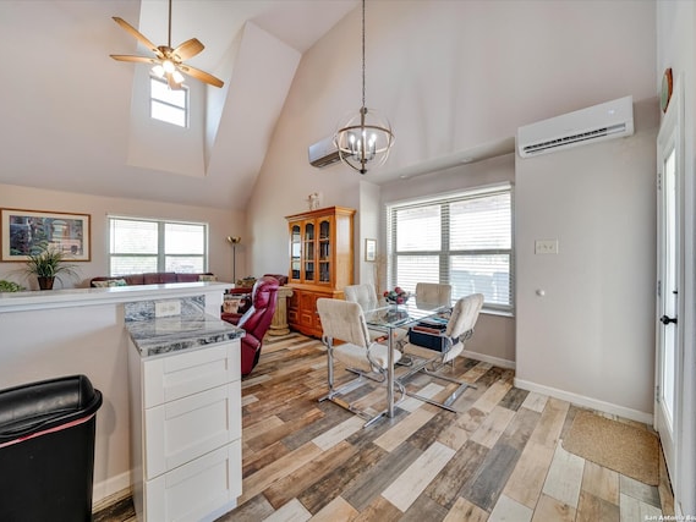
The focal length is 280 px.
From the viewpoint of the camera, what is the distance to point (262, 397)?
8.71 feet

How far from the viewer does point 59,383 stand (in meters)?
1.14

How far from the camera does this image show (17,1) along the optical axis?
3.52 m

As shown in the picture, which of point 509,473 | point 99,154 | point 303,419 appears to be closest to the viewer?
point 509,473

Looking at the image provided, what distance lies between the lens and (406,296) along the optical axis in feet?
10.2

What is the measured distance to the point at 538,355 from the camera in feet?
8.48

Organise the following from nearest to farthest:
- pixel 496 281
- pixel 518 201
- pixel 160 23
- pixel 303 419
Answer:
pixel 303 419 < pixel 518 201 < pixel 496 281 < pixel 160 23

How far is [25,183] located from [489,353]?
7628 millimetres

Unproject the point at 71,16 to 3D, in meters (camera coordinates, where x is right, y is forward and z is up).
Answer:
(-3.52, 3.78, 3.13)

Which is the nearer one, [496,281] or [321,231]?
[496,281]

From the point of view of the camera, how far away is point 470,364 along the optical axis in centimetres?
333

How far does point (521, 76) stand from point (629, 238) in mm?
1775

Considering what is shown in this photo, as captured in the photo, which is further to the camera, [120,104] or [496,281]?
[120,104]

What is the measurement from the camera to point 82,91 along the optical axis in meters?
4.39

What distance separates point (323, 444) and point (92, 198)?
20.8ft

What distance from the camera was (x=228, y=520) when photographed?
1416mm

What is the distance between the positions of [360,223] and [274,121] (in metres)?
3.28

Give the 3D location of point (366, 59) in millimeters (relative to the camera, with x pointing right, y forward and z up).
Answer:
(274, 4055, 2882)

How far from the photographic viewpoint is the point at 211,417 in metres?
1.37

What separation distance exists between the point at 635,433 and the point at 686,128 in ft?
6.84

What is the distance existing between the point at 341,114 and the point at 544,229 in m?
3.39

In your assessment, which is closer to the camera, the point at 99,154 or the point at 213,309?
the point at 213,309

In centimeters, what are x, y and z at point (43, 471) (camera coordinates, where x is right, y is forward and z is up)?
(-103, 101, -71)
